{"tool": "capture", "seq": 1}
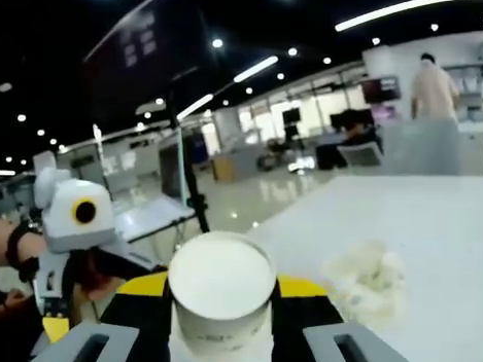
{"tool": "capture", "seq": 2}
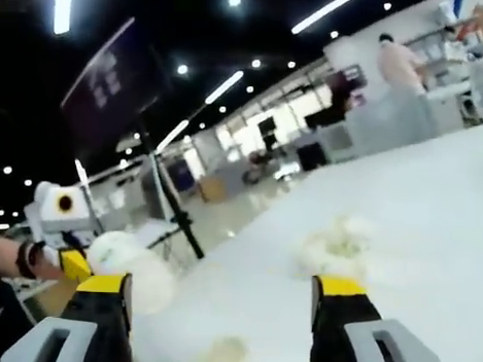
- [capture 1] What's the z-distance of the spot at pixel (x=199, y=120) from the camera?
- 18.7 feet
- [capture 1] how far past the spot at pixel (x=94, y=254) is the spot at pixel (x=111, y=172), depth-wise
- 16.3 feet
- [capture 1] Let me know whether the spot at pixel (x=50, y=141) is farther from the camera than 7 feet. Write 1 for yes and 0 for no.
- 1
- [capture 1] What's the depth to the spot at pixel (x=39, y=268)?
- 0.4 feet
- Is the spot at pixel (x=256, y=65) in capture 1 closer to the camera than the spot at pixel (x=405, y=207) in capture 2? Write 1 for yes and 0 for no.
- 0
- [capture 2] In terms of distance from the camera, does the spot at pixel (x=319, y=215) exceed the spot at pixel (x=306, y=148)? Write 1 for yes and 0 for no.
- 0
